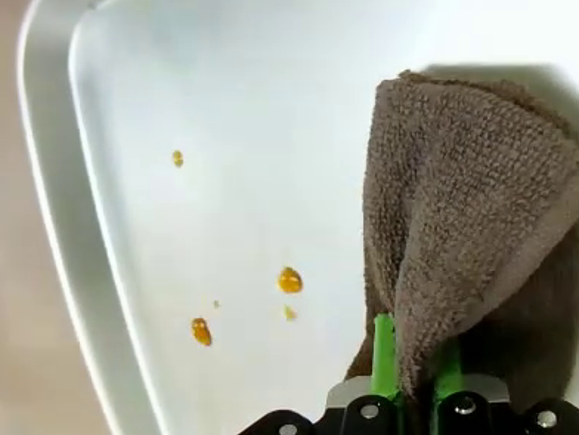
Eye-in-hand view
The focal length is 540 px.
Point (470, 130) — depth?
about 0.118m
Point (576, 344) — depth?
about 0.143m
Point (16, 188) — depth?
about 0.341m
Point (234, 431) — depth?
about 0.257m
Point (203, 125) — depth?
about 0.213m
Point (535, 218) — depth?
about 0.110m
